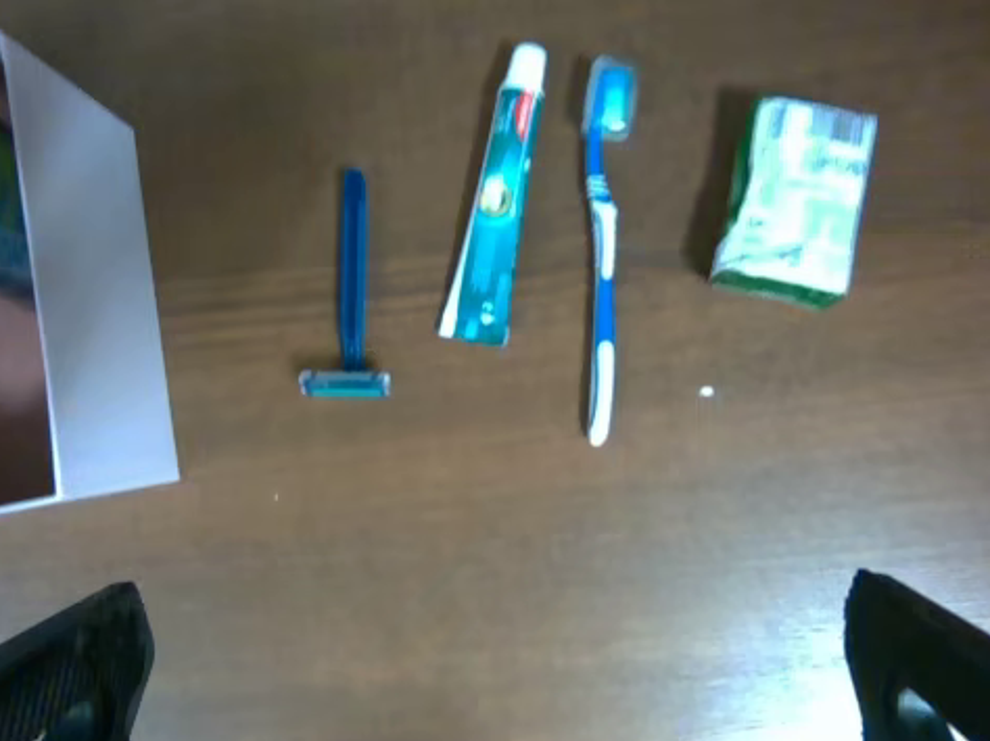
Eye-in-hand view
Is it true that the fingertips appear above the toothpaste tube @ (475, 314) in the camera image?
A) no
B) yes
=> A) no
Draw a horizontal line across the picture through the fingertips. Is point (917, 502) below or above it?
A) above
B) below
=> A) above
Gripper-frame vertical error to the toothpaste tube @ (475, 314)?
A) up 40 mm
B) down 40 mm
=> B) down 40 mm
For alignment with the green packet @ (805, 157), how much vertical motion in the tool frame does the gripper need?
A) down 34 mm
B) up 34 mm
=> B) up 34 mm
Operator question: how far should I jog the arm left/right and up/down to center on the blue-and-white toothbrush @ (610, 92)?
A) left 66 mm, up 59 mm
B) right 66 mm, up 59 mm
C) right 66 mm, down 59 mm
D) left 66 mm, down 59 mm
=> B) right 66 mm, up 59 mm
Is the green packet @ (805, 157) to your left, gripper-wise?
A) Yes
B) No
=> B) No
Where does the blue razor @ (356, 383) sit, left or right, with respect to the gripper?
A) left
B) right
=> A) left
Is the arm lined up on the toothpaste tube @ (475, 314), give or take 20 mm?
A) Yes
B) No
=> B) No
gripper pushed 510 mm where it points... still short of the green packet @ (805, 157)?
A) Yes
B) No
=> B) No
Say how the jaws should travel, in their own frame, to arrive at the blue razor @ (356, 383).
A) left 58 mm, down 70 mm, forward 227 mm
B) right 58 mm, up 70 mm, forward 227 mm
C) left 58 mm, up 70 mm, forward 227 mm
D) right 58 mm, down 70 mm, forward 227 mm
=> A) left 58 mm, down 70 mm, forward 227 mm
